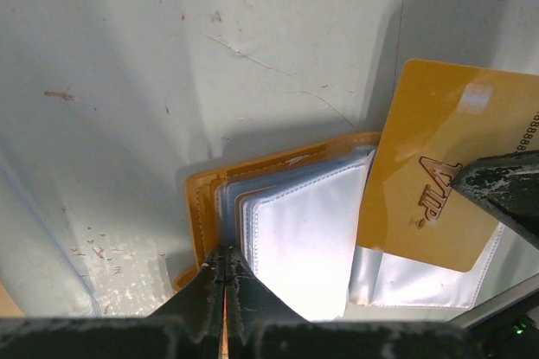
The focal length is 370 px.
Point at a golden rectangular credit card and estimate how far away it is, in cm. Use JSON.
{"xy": [471, 112], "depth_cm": 13.4}
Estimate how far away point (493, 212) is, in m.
0.14
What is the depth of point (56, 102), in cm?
10.2
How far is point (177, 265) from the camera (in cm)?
15.0
